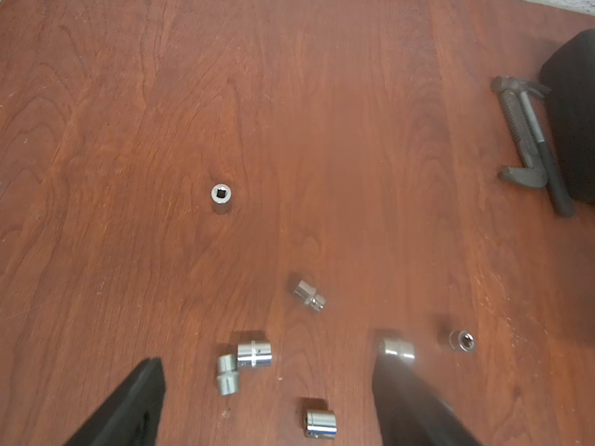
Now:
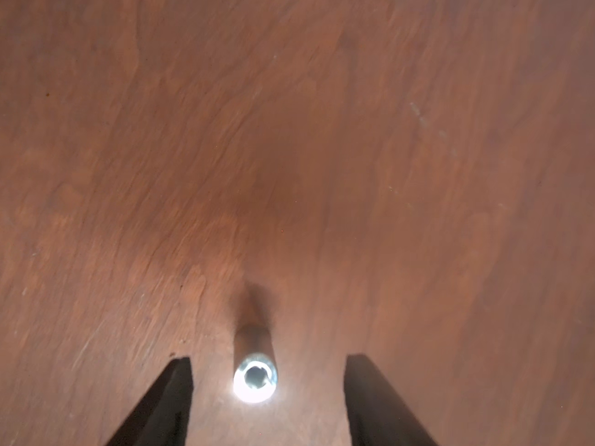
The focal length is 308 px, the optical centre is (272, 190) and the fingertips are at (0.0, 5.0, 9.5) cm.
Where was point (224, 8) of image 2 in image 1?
[178, 81]
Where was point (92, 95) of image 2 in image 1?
[127, 120]
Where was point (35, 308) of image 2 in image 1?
[110, 211]
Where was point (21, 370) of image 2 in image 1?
[105, 242]
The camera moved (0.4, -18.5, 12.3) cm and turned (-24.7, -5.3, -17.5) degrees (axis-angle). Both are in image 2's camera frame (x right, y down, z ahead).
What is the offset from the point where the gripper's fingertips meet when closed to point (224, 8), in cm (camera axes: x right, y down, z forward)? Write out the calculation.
In image 1: (178, 81)
Lens distortion: small
Without the rotation = (178, 81) rotated by (24.7, 5.3, 17.5) degrees = (255, -132)
Parallax in y = -132 − 8 = -140 px
Pixels from centre = -132 − 190 = -322 px
Depth = (focal length × move down − pixels from centre × move ahead) ÷ parallax = (308 × (-18.5) − (-322) × 12.3) ÷ (-140) = (-5698 − (-3960.6)) ÷ (-140) = -1737.4 ÷ (-140) = 12.4 cm
Right of the camera ≈ -1.9 cm
Down from the camera ≈ -6.8 cm
Offset = (right, down, depth) − fingertips = (-1.9, -6.8, 12.4) − (0.0, 5.0, 9.5) = (-1.9, -11.8, 2.9) cm
Is that point where the fingertips would close? no
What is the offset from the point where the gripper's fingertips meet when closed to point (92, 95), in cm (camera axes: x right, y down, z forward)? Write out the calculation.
In image 1: (127, 120)
Lens distortion: small
Without the rotation = (127, 120) rotated by (24.7, 5.3, 17.5) degrees = (184, -88)
Parallax in y = -88 − 95 = -183 px
Pixels from centre = -88 − 190 = -278 px
Depth = (focal length × move down − pixels from centre × move ahead) ÷ parallax = (308 × (-18.5) − (-278) × 12.3) ÷ (-183) = (-5698 − (-3419.4)) ÷ (-183) = -2278.6 ÷ (-183) = 12.5 cm
Right of the camera ≈ -7.3 cm
Down from the camera ≈ -3.6 cm
Offset = (right, down, depth) − fingertips = (-7.3, -3.6, 12.5) − (0.0, 5.0, 9.5) = (-7.3, -8.6, 3.0) cm
Is that point where the fingertips would close? no
